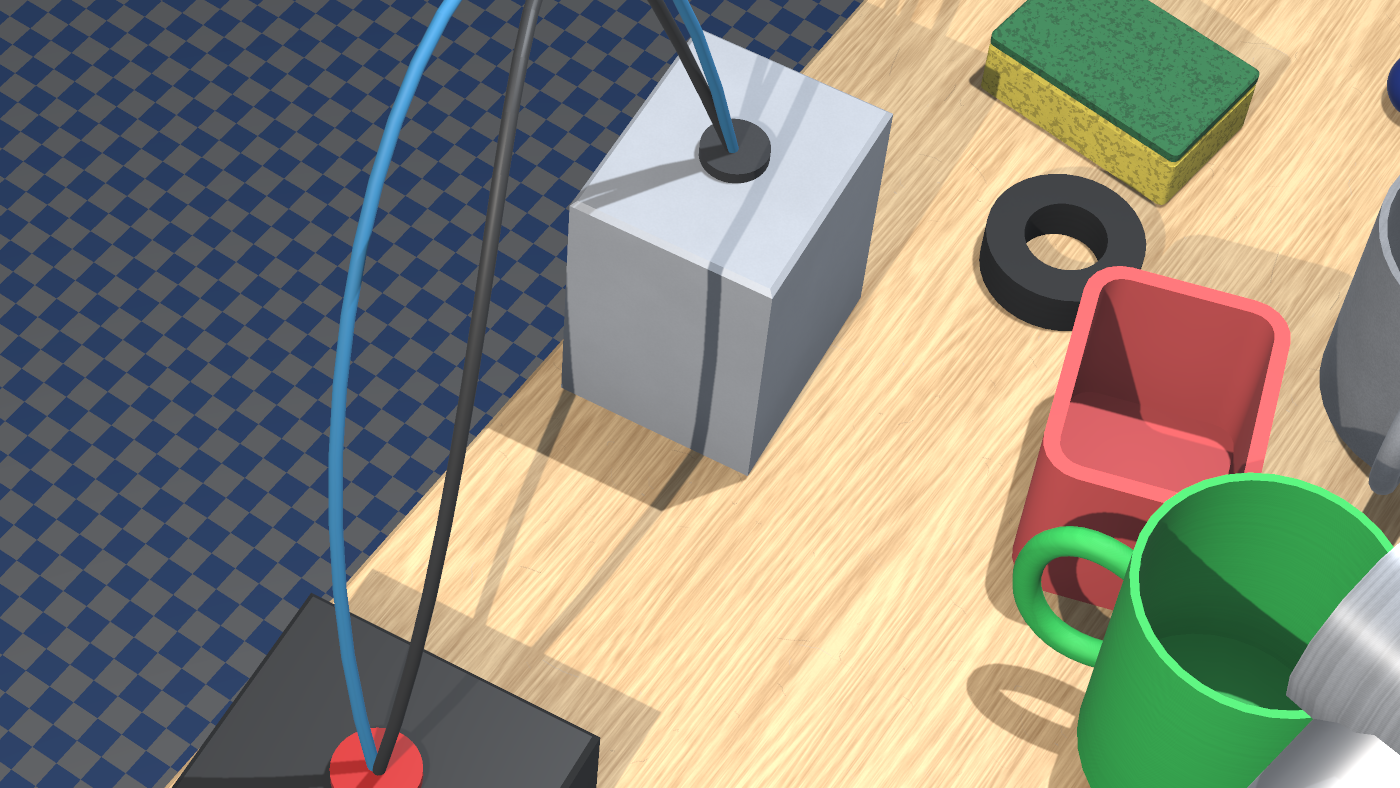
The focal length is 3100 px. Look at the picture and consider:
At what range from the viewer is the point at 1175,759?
1.00 metres

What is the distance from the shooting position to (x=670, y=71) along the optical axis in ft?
3.57

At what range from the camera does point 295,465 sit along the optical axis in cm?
209.1

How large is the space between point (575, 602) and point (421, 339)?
3.549ft

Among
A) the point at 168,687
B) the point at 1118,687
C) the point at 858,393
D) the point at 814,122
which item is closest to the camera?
the point at 1118,687

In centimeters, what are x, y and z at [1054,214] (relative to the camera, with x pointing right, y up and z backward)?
(13.6, 6.9, -119.0)

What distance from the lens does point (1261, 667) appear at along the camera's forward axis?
1.09m

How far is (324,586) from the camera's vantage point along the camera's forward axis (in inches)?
80.25

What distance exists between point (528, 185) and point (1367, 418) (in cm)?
118.0

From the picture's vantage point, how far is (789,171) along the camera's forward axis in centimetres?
106.6

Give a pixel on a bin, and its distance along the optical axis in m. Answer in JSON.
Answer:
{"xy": [1149, 411], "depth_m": 1.151}

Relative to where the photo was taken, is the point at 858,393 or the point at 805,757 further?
the point at 858,393

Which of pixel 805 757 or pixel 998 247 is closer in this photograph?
pixel 805 757

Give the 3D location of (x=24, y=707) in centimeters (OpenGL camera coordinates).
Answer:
(-43.1, -20.0, -197.3)

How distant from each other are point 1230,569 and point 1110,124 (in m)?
0.22

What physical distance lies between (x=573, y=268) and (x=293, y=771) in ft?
0.68

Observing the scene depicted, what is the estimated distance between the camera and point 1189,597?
1.07 metres

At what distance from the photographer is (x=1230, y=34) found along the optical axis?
1266mm
